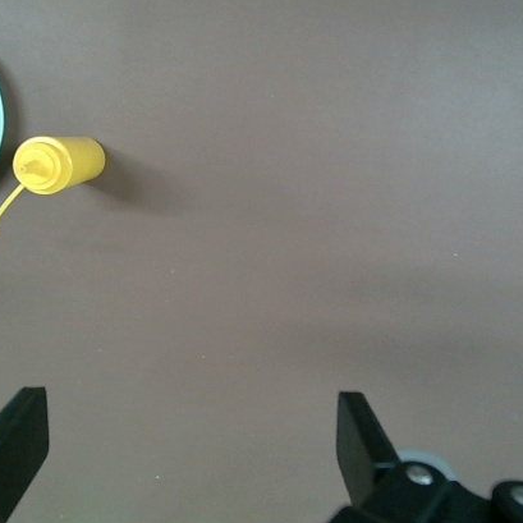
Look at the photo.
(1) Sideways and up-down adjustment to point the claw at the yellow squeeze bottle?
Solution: Left 5.2 inches / up 3.1 inches.
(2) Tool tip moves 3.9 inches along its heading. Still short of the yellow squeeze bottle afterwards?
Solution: Yes.
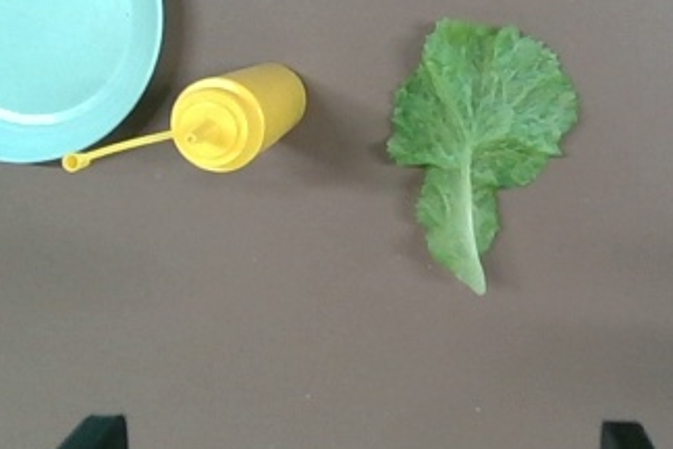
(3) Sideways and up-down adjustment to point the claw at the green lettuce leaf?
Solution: Right 2.1 inches / up 1.7 inches.
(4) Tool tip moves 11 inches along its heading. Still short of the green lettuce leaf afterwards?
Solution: Yes.
